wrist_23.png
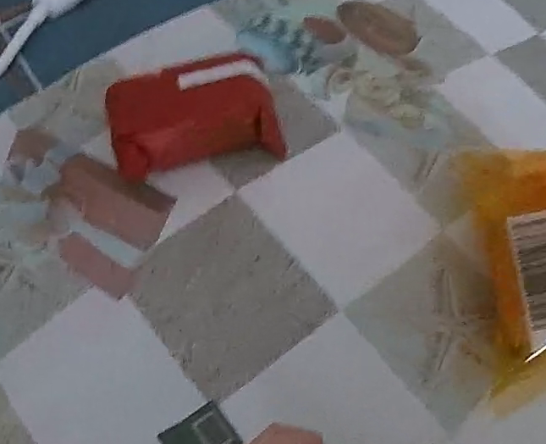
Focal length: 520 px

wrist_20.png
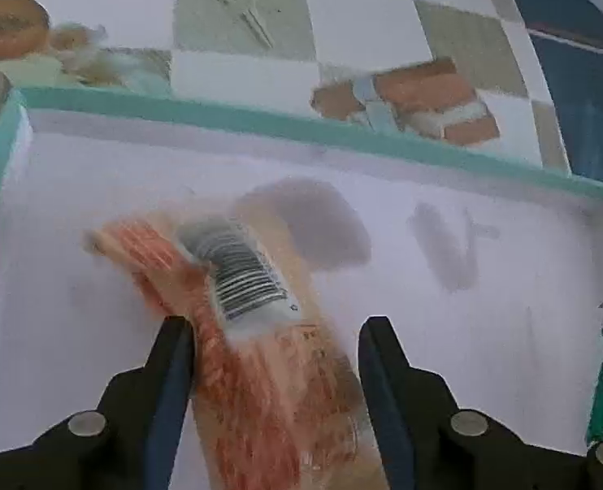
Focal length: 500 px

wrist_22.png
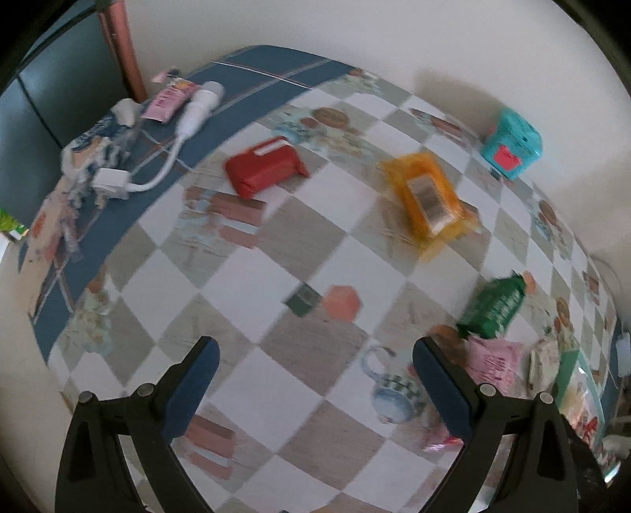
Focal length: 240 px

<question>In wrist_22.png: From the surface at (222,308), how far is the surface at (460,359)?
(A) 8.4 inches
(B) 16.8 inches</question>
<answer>(A) 8.4 inches</answer>
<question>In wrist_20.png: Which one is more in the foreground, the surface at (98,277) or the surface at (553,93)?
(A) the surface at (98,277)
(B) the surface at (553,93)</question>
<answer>(A) the surface at (98,277)</answer>
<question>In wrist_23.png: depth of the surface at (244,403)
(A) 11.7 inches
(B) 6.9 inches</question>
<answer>(B) 6.9 inches</answer>
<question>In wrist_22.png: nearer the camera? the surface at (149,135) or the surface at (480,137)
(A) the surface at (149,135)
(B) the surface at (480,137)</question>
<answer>(A) the surface at (149,135)</answer>
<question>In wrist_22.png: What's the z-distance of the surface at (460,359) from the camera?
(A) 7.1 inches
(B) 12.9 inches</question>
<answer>(A) 7.1 inches</answer>
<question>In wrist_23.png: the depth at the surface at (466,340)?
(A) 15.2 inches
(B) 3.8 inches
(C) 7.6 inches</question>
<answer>(C) 7.6 inches</answer>
